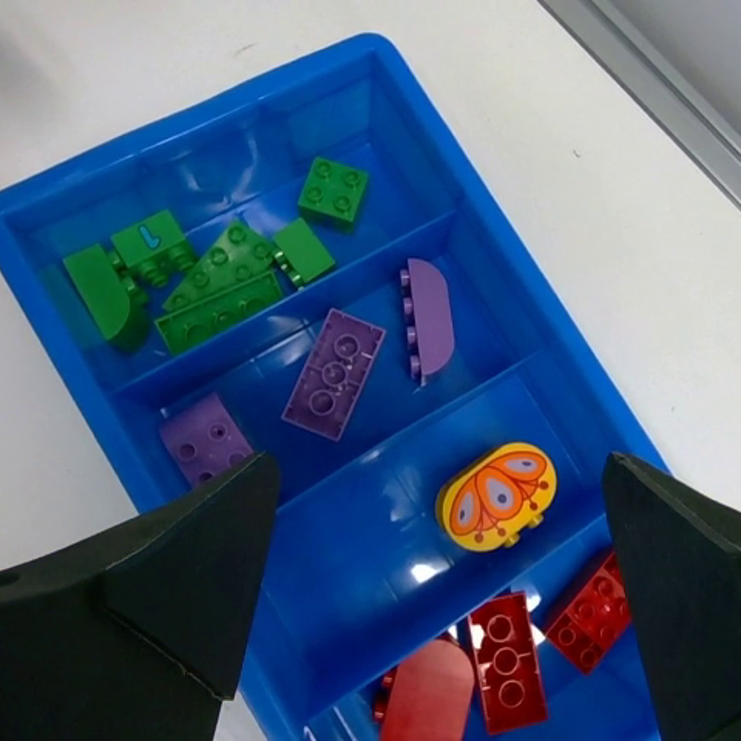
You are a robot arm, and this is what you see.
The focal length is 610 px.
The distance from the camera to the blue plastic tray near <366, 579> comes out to 31.9 centimetres.
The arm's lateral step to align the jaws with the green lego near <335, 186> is 5.9 centimetres left.
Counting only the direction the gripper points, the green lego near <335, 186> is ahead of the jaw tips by 21.8 centimetres.
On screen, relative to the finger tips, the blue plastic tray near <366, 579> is lower.
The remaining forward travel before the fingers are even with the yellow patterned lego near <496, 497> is 7.3 centimetres.
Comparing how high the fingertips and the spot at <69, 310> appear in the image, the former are lower.
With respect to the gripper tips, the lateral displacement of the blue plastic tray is 4.1 centimetres left.
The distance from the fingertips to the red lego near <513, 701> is 20.7 centimetres.
